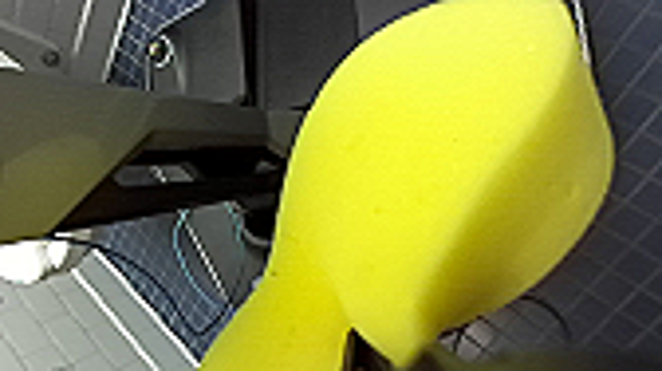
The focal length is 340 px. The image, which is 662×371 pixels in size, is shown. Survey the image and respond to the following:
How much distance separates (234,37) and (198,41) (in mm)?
79

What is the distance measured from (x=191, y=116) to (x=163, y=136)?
1.00 inches

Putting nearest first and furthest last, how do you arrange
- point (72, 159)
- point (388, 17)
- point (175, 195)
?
1. point (72, 159)
2. point (175, 195)
3. point (388, 17)

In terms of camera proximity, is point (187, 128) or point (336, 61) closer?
point (187, 128)

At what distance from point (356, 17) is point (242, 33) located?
0.186m

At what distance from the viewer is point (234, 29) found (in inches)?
21.79

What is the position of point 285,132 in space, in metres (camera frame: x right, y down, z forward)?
(-0.032, -0.051, 0.311)

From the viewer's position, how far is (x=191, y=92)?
1.957 feet

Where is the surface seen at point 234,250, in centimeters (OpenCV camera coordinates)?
(-13.7, 9.8, 54.2)

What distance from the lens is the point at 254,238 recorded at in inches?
19.31

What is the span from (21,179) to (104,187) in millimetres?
39

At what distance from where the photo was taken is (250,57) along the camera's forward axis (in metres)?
0.559

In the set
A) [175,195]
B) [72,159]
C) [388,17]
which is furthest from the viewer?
[388,17]

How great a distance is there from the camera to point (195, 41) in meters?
0.594

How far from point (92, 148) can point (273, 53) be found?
1.447 feet

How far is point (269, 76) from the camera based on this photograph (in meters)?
0.562

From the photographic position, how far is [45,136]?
0.153m

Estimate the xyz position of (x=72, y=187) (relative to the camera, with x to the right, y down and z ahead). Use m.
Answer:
(-0.118, -0.001, 0.163)

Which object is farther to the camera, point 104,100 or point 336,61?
point 336,61

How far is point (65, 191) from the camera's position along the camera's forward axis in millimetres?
160

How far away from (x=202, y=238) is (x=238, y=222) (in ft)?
0.284

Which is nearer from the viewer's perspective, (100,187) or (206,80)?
(100,187)

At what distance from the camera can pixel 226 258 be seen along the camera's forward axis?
0.550 meters
